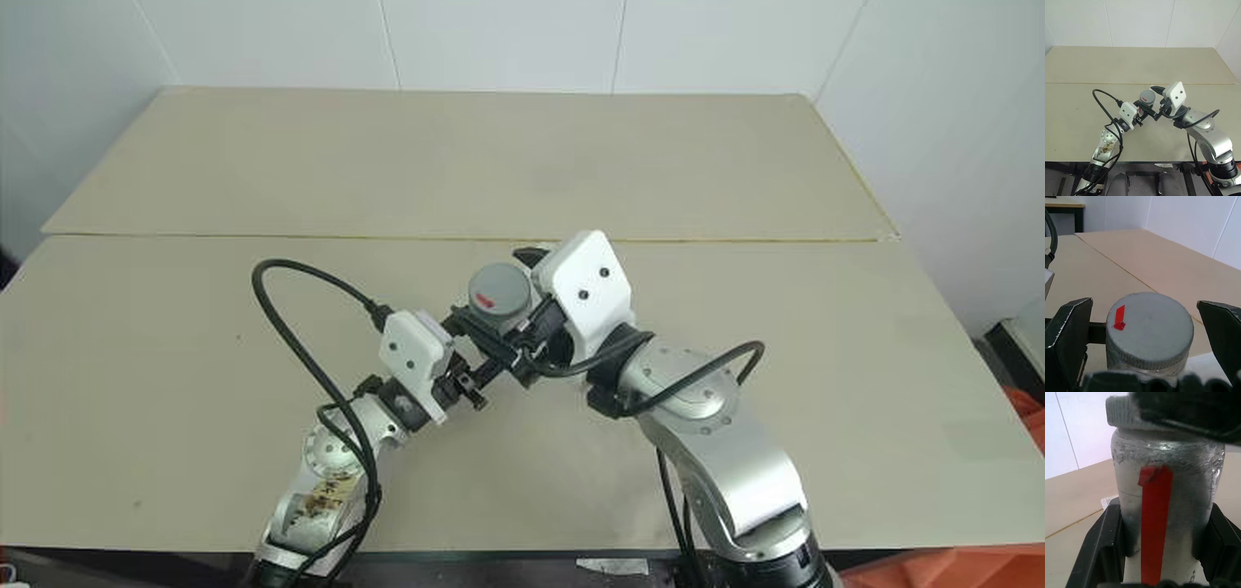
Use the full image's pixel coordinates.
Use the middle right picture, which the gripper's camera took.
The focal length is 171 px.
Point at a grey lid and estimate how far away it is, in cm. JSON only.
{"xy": [1148, 327], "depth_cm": 7.5}
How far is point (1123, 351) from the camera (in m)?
0.07
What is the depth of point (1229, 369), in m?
0.07
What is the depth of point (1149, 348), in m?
0.07
